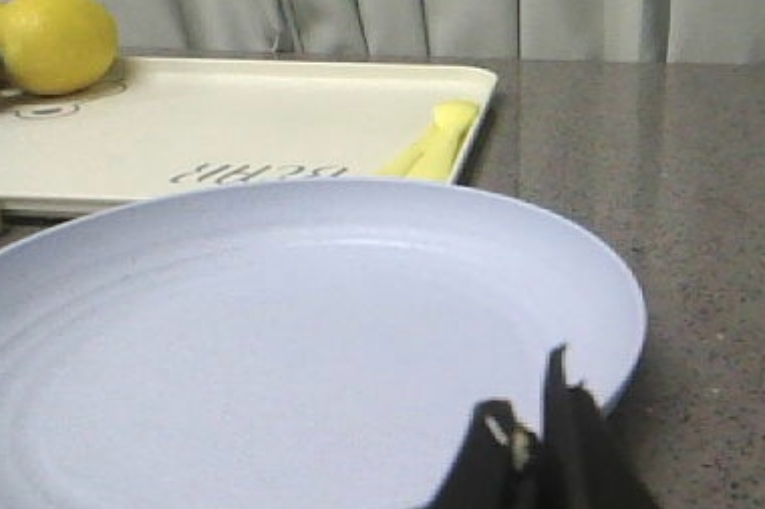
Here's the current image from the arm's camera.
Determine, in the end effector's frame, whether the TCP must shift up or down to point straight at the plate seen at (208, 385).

Go down.

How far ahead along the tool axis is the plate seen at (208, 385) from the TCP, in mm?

Estimated 178mm.

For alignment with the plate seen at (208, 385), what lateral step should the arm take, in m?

Close to 0.103m left.

